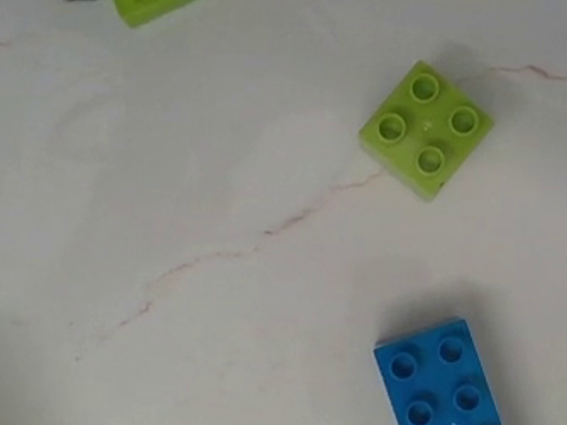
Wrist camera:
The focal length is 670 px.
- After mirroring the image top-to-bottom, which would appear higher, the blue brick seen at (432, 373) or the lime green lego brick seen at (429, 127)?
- The blue brick.
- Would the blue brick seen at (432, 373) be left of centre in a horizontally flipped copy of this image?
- Yes.
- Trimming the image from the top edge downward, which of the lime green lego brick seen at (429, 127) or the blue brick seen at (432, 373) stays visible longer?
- The blue brick.
